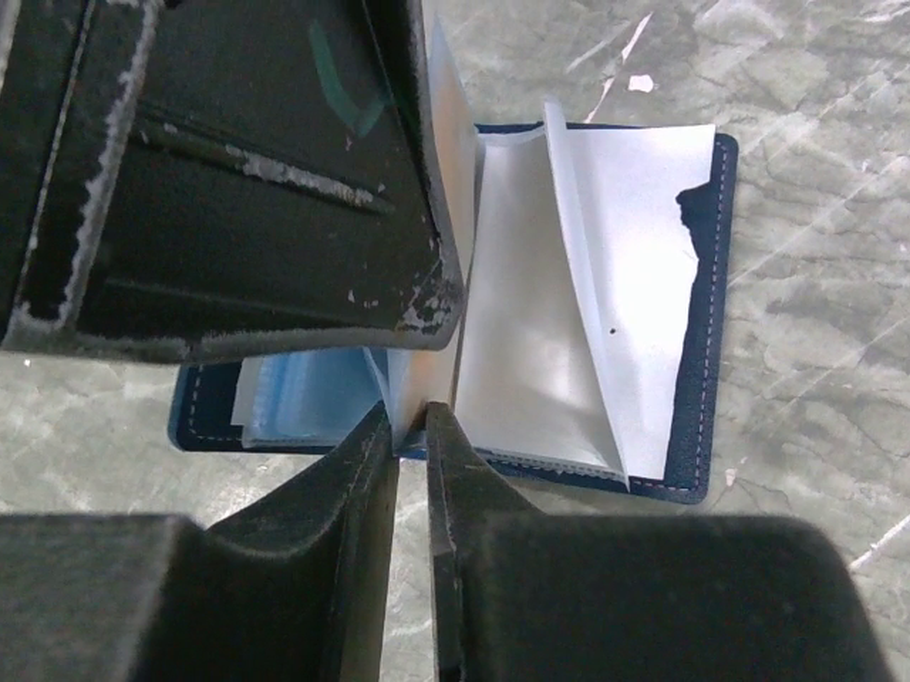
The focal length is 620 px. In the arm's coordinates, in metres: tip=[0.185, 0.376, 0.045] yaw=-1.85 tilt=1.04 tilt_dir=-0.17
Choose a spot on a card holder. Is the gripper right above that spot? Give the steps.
Card holder: at (686, 482)
Spot straight below the gripper: (437, 419)
Offset right in the image ≈ 0.068 m
Offset up in the image ≈ -0.017 m
Image right, in the arm's axes = (cos(yaw), sin(yaw)) = (cos(-1.85), sin(-1.85)) = (-0.276, -0.961)
Image up, in the arm's axes = (-sin(yaw), cos(yaw)) = (0.961, -0.276)
Move = offset right · image right + offset up · image up = 0.068 · (-0.276, -0.961) + (-0.017) · (0.961, -0.276) = (-0.035, -0.061) m
Target = tip + move = (0.185, 0.376) + (-0.035, -0.061) = (0.150, 0.315) m
Distance to move = √((-0.035)² + (-0.061)²) = 0.070 m
Lined up (within 0.02 m)? 0.070 ≥ 0.02, so no
